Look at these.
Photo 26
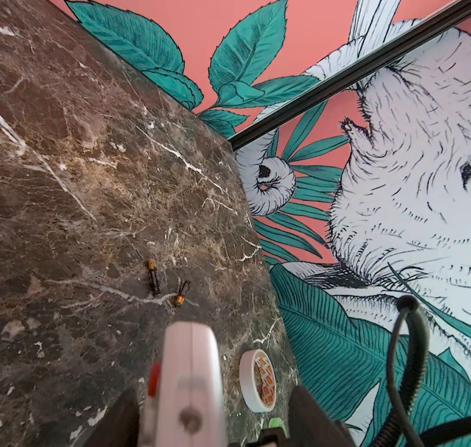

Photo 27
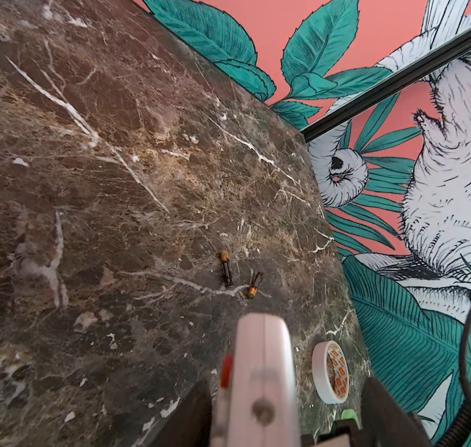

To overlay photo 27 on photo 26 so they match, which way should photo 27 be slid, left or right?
Left.
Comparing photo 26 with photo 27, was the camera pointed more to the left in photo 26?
No.
